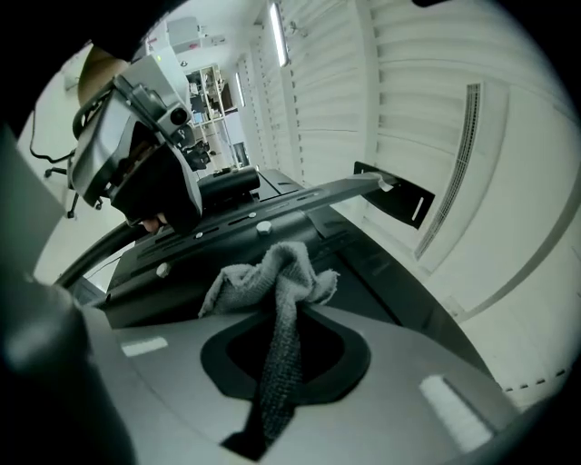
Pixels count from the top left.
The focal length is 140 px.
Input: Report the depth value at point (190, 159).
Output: Approx. 229.3 centimeters
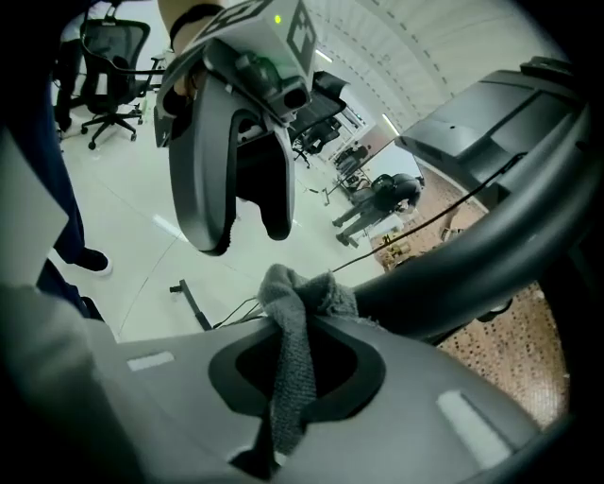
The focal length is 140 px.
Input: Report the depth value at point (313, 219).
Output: Approx. 196.8 centimeters
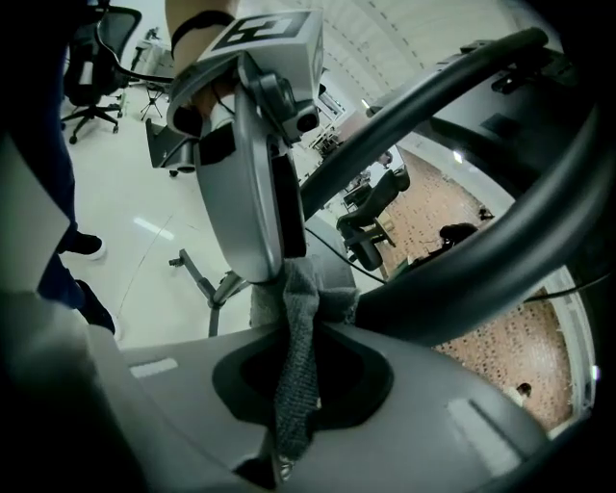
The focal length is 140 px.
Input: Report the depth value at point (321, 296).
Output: Approx. 11.1 centimeters
